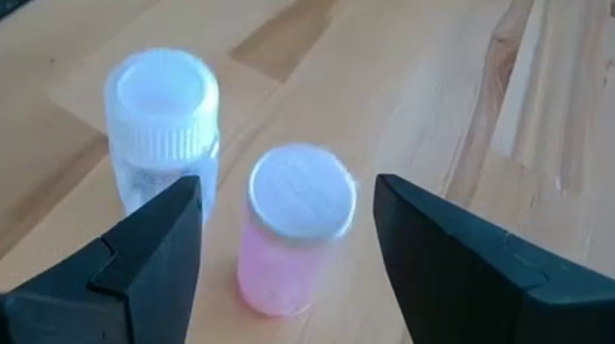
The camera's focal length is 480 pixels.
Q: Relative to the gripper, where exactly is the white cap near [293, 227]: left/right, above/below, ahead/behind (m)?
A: 0.001m to the left / 0.007m down / 0.003m back
